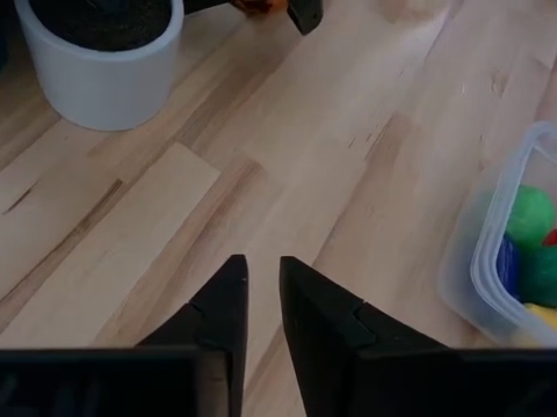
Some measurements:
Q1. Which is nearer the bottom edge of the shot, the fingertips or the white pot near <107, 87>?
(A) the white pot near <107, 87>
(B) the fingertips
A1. (B) the fingertips

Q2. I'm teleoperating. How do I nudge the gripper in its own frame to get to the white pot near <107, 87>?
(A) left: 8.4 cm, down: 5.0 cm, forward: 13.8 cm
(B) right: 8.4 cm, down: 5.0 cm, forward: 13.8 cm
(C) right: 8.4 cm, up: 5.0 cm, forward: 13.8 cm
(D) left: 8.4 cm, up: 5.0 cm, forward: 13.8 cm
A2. (D) left: 8.4 cm, up: 5.0 cm, forward: 13.8 cm

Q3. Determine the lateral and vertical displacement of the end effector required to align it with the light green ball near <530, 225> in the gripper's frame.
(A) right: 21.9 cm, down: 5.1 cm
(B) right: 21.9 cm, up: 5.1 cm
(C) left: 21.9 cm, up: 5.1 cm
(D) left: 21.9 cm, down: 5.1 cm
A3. (A) right: 21.9 cm, down: 5.1 cm

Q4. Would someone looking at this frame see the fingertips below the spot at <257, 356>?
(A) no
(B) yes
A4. (A) no

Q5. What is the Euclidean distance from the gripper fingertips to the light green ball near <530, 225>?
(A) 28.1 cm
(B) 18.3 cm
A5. (A) 28.1 cm

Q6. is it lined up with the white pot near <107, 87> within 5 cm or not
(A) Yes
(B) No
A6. (B) No

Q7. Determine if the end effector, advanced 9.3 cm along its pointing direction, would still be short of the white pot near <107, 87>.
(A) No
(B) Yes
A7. (B) Yes

